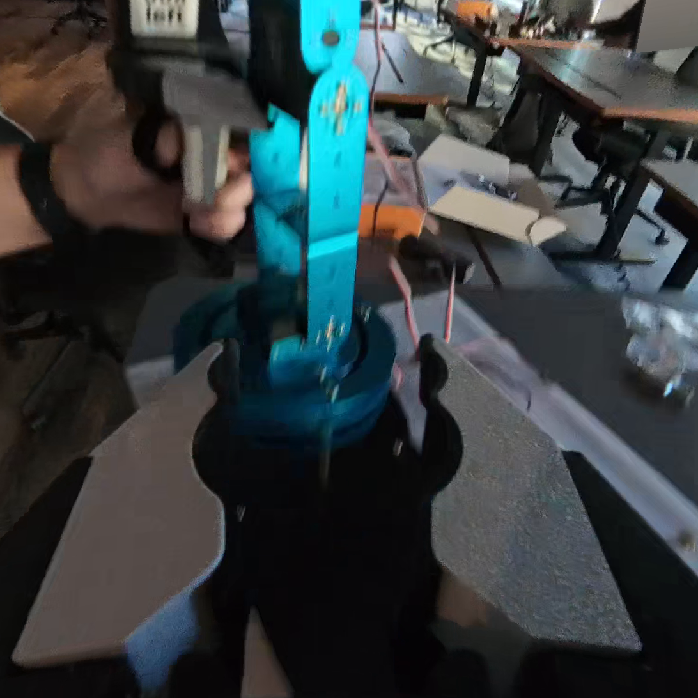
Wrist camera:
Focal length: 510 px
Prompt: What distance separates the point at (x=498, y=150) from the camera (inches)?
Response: approx. 144.2 inches

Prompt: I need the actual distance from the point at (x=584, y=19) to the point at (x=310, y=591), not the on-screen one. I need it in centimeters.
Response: approx. 463.1 centimeters

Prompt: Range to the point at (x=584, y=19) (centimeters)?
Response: approx. 384.3 centimeters

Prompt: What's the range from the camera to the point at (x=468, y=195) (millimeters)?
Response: approx. 1225 millimeters

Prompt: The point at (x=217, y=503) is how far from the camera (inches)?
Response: approx. 3.1 inches

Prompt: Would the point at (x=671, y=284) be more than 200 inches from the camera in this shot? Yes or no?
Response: no

